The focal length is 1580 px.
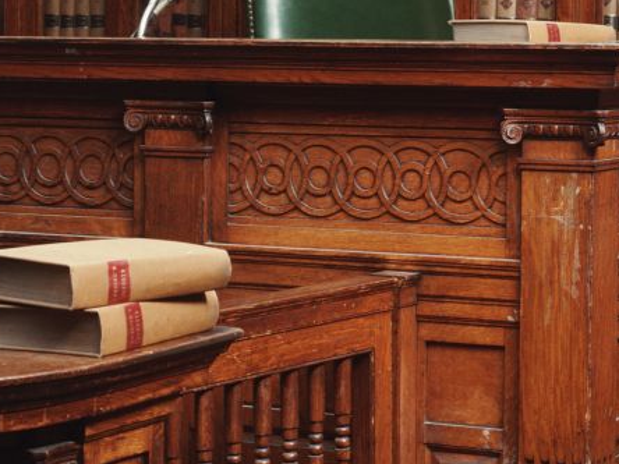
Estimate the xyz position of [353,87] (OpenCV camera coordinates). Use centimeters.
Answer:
(7, -22, 239)

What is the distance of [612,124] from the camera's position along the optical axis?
2249mm

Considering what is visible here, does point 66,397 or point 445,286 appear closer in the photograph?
point 66,397

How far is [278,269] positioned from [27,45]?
55 centimetres

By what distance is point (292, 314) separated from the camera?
210cm

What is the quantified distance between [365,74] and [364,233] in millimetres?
256

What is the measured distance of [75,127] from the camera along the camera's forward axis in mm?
2663

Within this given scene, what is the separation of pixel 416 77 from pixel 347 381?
45 centimetres

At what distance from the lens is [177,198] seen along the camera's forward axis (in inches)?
100

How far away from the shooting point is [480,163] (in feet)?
7.65

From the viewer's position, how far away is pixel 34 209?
8.90 ft

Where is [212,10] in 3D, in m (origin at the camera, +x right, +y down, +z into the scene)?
(-0.30, -0.70, 4.97)

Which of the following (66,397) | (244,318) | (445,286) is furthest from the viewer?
(445,286)

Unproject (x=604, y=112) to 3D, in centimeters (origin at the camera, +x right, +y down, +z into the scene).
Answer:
(42, -17, 221)

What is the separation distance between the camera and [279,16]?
340 cm

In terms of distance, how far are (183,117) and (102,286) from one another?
1.01m

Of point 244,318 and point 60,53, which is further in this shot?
point 60,53

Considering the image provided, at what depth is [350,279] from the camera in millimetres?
2279

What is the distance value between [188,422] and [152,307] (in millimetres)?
850

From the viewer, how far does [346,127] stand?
243 centimetres

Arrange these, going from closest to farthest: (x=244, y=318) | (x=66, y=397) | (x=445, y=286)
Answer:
(x=66, y=397) < (x=244, y=318) < (x=445, y=286)

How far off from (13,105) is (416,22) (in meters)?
1.20

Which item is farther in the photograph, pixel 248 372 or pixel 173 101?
pixel 173 101
